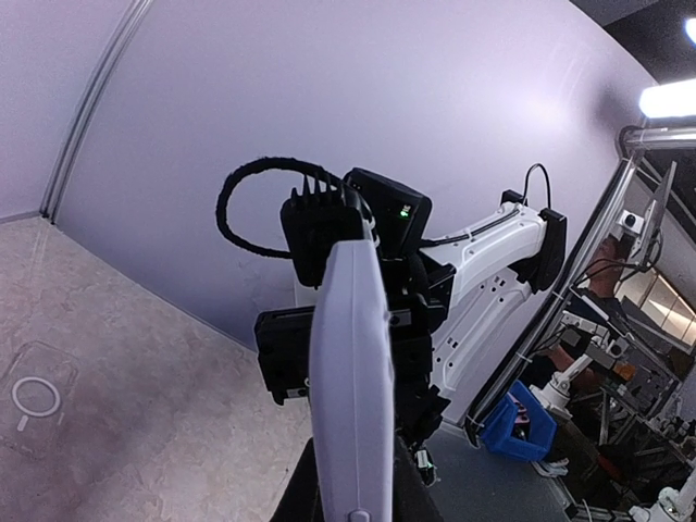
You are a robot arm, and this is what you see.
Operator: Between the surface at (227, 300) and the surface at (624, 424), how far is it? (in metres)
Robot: 3.758 metres
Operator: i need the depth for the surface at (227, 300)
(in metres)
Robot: 0.707 metres
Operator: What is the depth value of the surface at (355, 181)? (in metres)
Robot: 0.272 metres
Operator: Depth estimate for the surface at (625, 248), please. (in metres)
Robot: 0.684 metres
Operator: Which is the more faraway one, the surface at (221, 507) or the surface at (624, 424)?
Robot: The surface at (624, 424)
